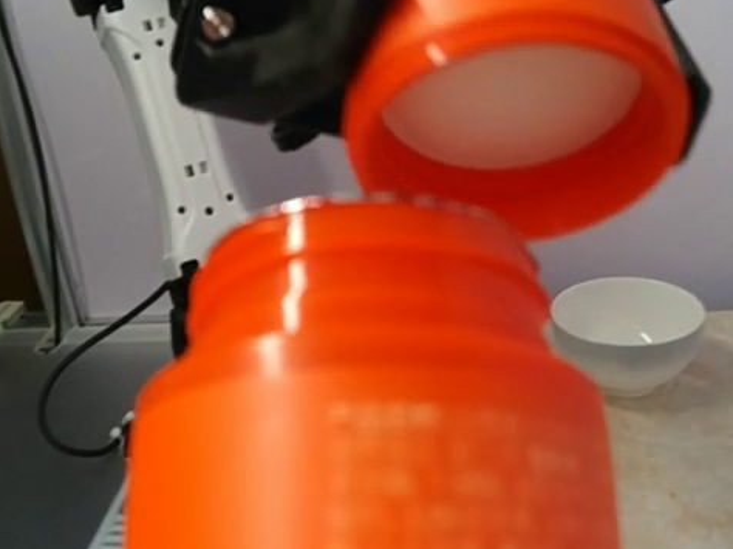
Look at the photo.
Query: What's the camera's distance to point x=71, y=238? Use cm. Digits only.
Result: 78.8
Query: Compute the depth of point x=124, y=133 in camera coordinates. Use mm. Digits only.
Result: 737
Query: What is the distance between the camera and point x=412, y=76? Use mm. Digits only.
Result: 100
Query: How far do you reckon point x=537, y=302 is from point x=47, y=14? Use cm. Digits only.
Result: 73.5
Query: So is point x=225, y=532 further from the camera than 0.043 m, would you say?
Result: yes
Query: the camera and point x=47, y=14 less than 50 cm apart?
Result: no
